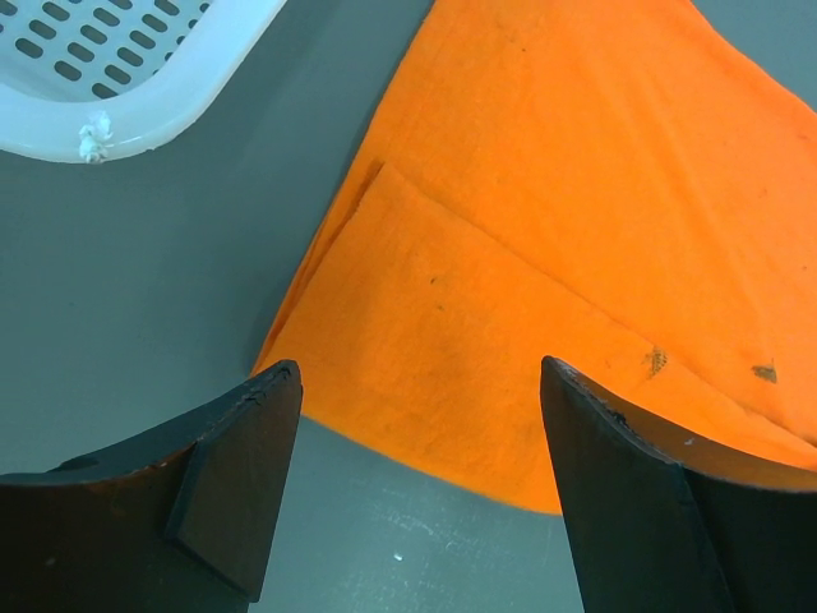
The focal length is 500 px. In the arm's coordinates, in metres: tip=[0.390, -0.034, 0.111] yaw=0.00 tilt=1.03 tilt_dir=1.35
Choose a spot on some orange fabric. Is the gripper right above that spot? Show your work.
Orange fabric: pixel (580, 185)
Where the gripper would land: (359, 370)
Gap right in the image: about 0.124 m
Gap up in the image: about 0.102 m
Image right, in the arm's axes = (cos(yaw), sin(yaw)) = (cos(0.00), sin(0.00)) = (1.000, 0.000)
Image up, in the arm's axes = (-sin(yaw), cos(yaw)) = (0.000, 1.000)
Move = gap right * image right + gap up * image up = 0.124 * (1.000, 0.000) + 0.102 * (0.000, 1.000) = (0.124, 0.102) m
Target = tip + move = (0.390, -0.034) + (0.124, 0.102) = (0.514, 0.068) m
Distance to move = sqrt(0.124^2 + 0.102^2) = 0.161 m
Lined up (within 0.02 m)? 0.161 >= 0.02, so no
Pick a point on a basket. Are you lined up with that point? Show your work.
Basket: pixel (106, 79)
Where the gripper would land: (359, 370)
Gap right in the image: about -0.110 m
Gap up in the image: about 0.123 m
Image right, in the arm's axes = (cos(yaw), sin(yaw)) = (cos(0.00), sin(0.00)) = (1.000, 0.000)
Image up, in the arm's axes = (-sin(yaw), cos(yaw)) = (0.000, 1.000)
Move = gap right * image right + gap up * image up = -0.110 * (1.000, 0.000) + 0.123 * (0.000, 1.000) = (-0.110, 0.123) m
Target = tip + move = (0.390, -0.034) + (-0.110, 0.123) = (0.280, 0.089) m
Distance to move = sqrt((-0.110)^2 + 0.123^2) = 0.165 m
Lined up (within 0.02 m)? 0.165 >= 0.02, so no
